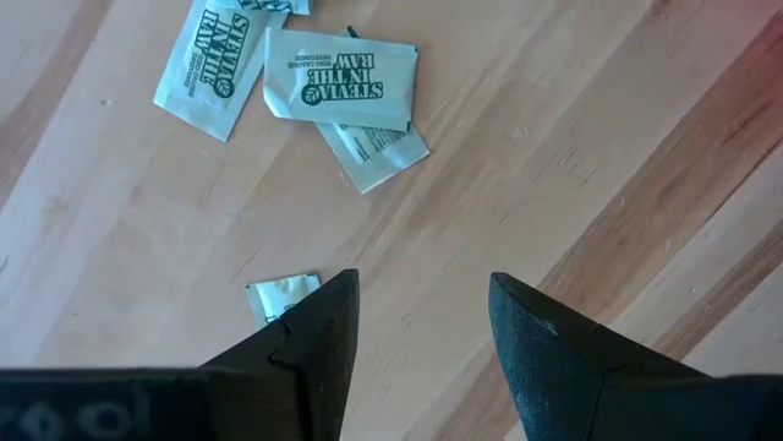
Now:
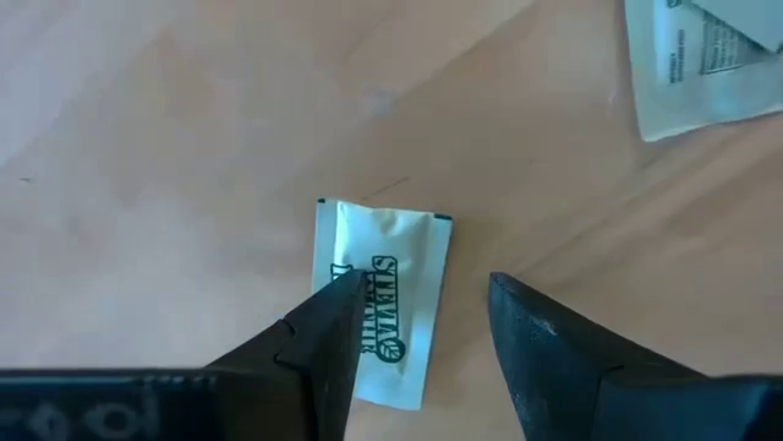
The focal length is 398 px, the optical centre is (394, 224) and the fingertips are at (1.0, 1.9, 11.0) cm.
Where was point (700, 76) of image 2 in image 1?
[378, 152]
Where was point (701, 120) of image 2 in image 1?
[390, 172]
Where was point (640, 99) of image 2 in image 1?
[351, 174]
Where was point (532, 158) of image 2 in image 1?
[317, 220]
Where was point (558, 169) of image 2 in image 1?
[332, 221]
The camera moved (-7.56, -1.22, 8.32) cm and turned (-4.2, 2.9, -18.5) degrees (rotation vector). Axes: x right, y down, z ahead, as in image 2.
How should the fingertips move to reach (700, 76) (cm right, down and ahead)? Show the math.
Same point in image 1: (378, 152)
Lens distortion: small
Without the rotation = (378, 152) rotated by (4.2, -2.9, 18.5) degrees = (387, 117)
Shift in x = 387 - 700 = -313 px
Pixels from centre = 387 - 394 = -7 px
Depth = (focal length * move right - pixels from centre * move ahead) / shift = (398 * (-7.56) - (-7) * 8.32) / (-313) = (-3008.88 - (-58.24)) / (-313) = -2950.64 / (-313) = 9.4 cm
Right of the camera ≈ 7.4 cm
Down from the camera ≈ -3.5 cm
Offset = (right, down, depth) - fingertips = (7.4, -3.5, 9.4) - (1.0, 1.9, 11.0) = (6.4, -5.4, -1.6) cm
Is that point where the fingertips would close? no
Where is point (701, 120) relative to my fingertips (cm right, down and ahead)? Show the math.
Same point in image 1: (390, 172)
Lens distortion: small
Without the rotation = (390, 172) rotated by (4.2, -2.9, 18.5) degrees = (392, 141)
Shift in x = 392 - 701 = -309 px
Pixels from centre = 392 - 394 = -2 px
Depth = (focal length * move right - pixels from centre * move ahead) / shift = (398 * (-7.56) - (-2) * 8.32) / (-309) = (-3008.88 - (-16.64)) / (-309) = -2992.24 / (-309) = 9.7 cm
Right of the camera ≈ 7.6 cm
Down from the camera ≈ -2.6 cm
Offset = (right, down, depth) - fingertips = (7.6, -2.6, 9.7) - (1.0, 1.9, 11.0) = (6.6, -4.5, -1.3) cm
Is that point where the fingertips would close? no
